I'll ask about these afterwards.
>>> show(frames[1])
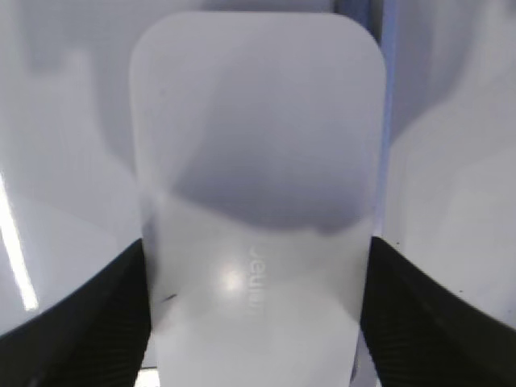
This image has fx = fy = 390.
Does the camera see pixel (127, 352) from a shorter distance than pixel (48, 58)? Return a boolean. True
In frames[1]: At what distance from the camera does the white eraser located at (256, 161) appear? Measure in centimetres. 9.6 centimetres.
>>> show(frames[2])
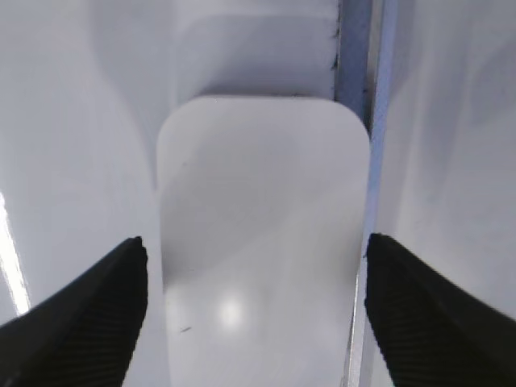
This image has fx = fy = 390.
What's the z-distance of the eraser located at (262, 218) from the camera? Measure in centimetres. 11.5 centimetres.
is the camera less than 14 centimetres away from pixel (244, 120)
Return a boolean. True
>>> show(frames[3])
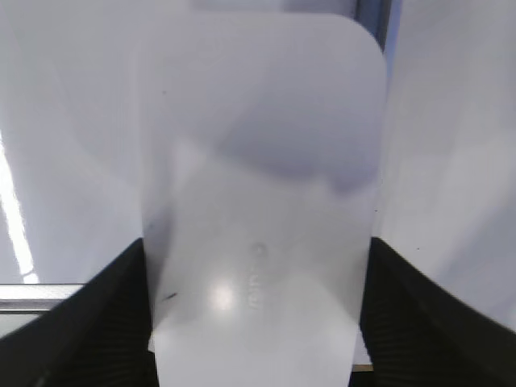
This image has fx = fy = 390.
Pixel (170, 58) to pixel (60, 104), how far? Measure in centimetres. 11.6 centimetres.
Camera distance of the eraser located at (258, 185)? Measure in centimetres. 9.8 centimetres.
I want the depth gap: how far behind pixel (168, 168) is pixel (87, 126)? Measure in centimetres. 8.9 centimetres.
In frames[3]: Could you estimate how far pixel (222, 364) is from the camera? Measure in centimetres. 12.0 centimetres.
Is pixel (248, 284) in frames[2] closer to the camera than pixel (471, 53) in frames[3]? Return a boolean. True
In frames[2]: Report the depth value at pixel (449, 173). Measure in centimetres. 15.4 centimetres.
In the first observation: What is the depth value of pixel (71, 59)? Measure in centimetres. 11.9 centimetres.
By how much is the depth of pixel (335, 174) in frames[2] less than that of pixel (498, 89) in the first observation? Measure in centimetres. 2.2 centimetres.
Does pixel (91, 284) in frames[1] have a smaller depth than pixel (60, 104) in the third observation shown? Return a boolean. True
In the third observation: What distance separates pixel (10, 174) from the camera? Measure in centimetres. 19.4 centimetres.
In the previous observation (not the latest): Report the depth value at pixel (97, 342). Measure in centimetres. 8.4 centimetres.
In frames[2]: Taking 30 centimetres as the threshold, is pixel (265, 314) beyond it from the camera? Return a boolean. False
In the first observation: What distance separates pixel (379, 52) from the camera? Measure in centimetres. 9.0 centimetres.
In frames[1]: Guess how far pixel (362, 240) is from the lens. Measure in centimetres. 10.5 centimetres.
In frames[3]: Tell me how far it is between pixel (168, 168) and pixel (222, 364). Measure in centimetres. 6.4 centimetres.
